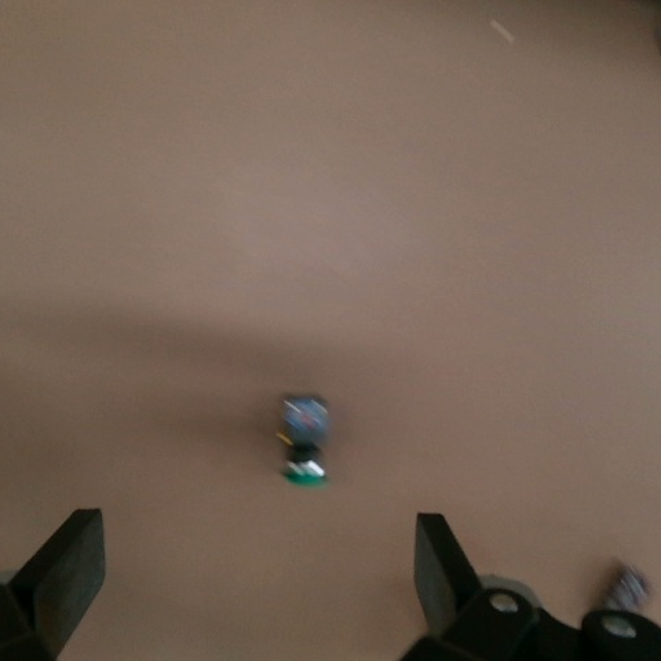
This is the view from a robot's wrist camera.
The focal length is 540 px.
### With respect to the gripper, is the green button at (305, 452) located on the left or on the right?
Right

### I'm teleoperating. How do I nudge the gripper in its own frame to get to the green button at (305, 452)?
Right 1.9 cm / down 8.4 cm / forward 30.8 cm

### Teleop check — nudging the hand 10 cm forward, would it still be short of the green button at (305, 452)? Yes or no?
Yes

